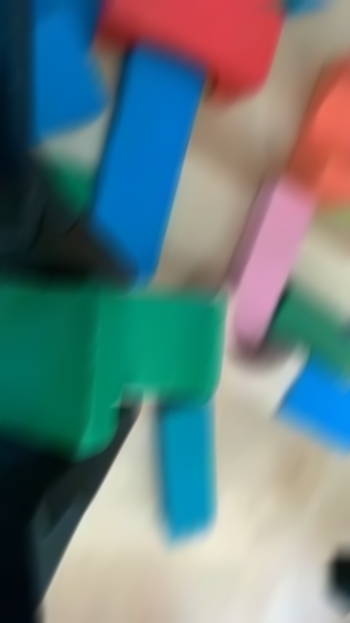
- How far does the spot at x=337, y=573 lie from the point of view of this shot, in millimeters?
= 100
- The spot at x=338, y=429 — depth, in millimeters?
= 210
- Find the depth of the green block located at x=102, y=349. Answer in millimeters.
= 74
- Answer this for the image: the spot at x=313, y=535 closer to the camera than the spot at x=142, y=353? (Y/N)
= N
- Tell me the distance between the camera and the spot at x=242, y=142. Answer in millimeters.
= 180
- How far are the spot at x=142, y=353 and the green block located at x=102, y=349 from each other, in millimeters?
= 25
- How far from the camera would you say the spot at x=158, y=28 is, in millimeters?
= 128
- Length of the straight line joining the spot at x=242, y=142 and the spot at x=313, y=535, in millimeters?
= 247
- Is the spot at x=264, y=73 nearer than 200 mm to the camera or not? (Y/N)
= Y
